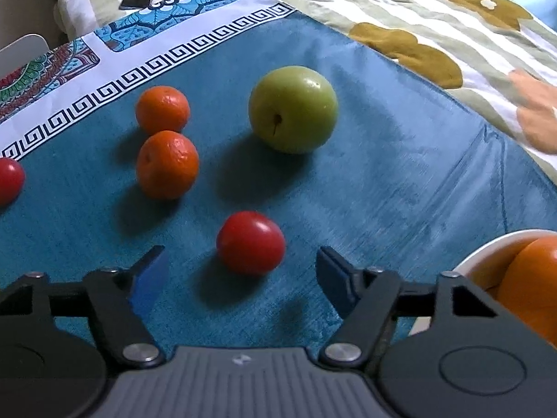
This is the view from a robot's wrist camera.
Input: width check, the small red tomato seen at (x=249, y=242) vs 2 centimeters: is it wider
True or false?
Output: true
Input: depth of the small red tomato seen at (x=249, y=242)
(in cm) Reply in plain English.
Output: Depth: 16.0 centimeters.
